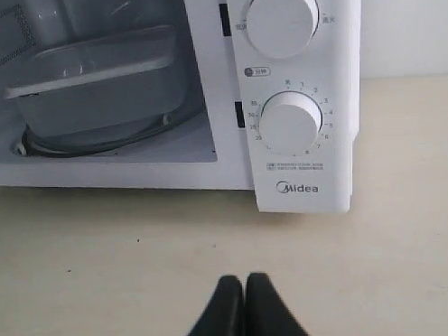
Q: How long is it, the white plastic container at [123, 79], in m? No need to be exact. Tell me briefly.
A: I'd guess 0.18 m.
